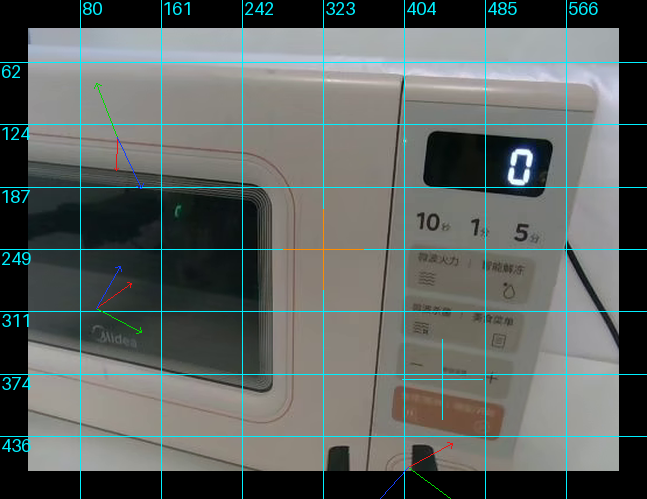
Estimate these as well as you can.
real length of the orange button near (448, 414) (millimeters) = 59
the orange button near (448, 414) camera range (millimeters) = 249
